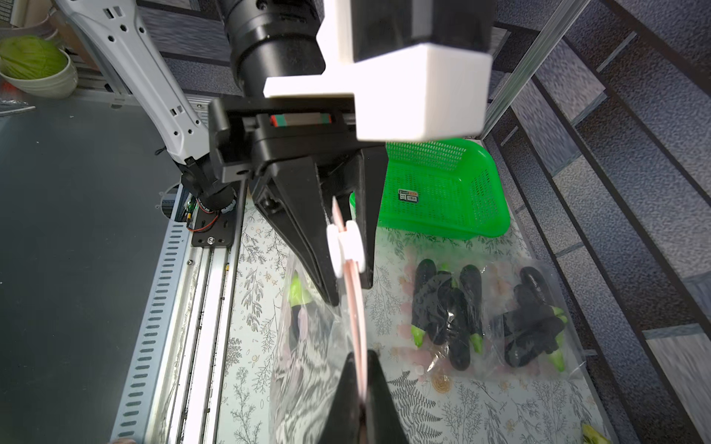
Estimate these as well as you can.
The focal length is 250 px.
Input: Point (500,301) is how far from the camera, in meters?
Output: 0.570 meters.
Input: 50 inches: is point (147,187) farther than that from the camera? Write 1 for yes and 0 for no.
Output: 0
